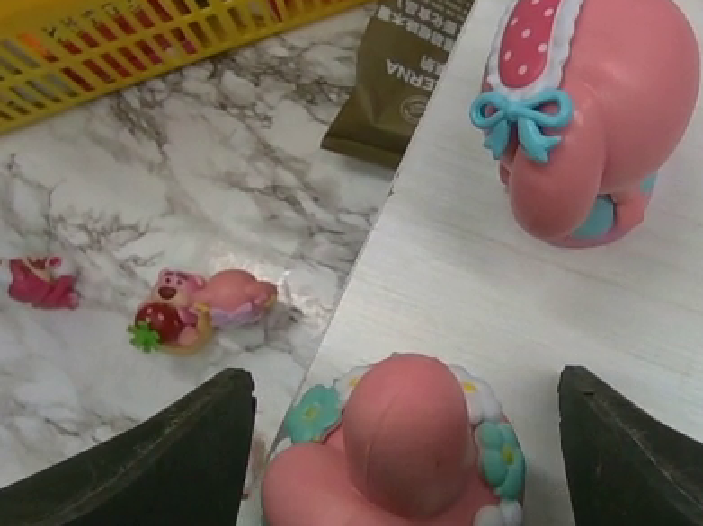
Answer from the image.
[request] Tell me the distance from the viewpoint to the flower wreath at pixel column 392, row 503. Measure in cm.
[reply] approx. 8.7 cm
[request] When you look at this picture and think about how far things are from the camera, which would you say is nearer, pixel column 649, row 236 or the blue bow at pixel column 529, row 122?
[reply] the blue bow at pixel column 529, row 122
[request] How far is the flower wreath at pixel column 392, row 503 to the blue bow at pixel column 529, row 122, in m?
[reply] approx. 0.064 m
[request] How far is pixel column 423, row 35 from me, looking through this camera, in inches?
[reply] approx. 20.9 in
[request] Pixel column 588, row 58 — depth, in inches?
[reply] approx. 4.4 in
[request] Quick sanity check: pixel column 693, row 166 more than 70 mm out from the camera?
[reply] yes
